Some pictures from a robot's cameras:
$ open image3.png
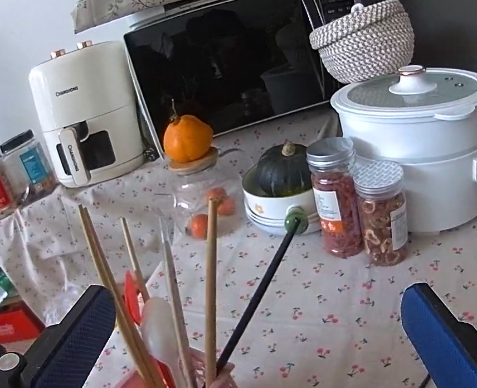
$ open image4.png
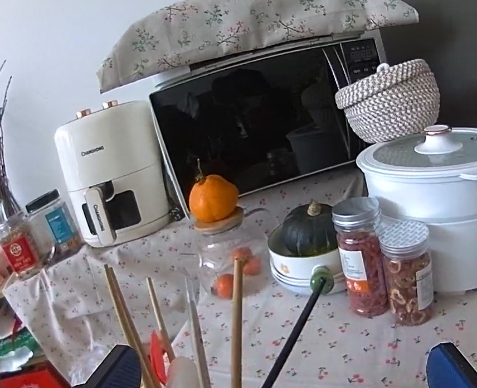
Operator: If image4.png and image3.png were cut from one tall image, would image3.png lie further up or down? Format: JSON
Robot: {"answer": "down"}
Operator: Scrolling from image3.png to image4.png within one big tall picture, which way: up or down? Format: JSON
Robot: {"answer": "up"}
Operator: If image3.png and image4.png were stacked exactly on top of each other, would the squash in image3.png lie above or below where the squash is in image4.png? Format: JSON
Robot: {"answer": "above"}
